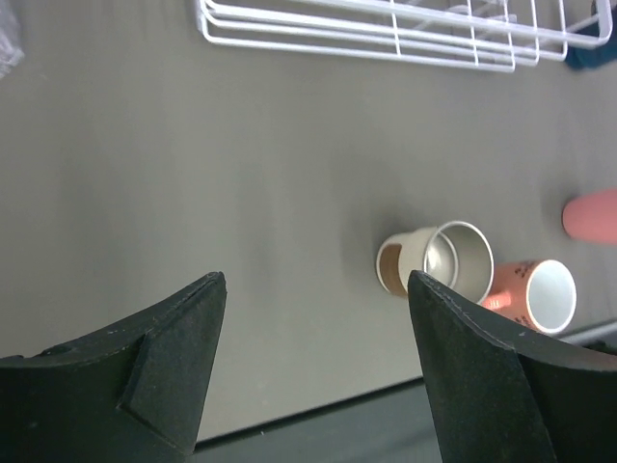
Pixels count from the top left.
In an unaltered print of this photo, which half, left or right, should you tell a friend to check for the cup?

right

Where would you grab the cup, its left or right side, to pull it out toward the nearest side edge of the image?

right

